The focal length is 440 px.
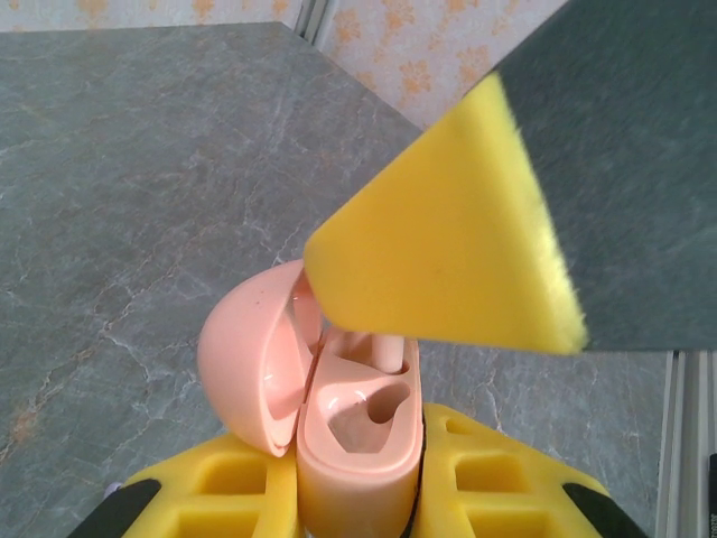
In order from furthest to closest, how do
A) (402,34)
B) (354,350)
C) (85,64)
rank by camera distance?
(402,34) > (85,64) > (354,350)

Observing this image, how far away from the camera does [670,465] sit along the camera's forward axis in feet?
1.297

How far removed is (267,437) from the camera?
0.062 meters

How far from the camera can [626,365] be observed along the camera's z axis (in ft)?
1.531

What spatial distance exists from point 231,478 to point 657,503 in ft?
1.401

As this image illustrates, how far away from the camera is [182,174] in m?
0.383

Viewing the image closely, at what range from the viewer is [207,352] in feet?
0.225

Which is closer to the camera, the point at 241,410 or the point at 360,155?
the point at 241,410

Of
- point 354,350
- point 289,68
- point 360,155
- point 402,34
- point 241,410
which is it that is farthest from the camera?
point 402,34

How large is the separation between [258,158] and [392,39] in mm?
360

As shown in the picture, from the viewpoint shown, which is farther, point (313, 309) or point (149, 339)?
point (149, 339)

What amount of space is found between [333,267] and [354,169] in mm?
442

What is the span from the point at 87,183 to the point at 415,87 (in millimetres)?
499

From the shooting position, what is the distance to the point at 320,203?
17.04 inches

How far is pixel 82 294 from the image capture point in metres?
0.278

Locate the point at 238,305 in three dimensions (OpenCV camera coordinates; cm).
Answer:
(-1.9, 0.6, 7.3)

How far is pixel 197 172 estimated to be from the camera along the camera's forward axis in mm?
391

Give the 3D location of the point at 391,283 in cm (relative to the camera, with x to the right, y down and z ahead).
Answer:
(0.5, 0.2, 6.3)

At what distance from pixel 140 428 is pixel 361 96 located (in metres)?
0.524

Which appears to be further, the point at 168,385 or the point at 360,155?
the point at 360,155

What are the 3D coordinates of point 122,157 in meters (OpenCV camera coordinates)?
(-0.193, -0.094, 0.366)

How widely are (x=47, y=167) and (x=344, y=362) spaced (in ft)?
1.142

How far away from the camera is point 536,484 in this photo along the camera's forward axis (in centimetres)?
6.1
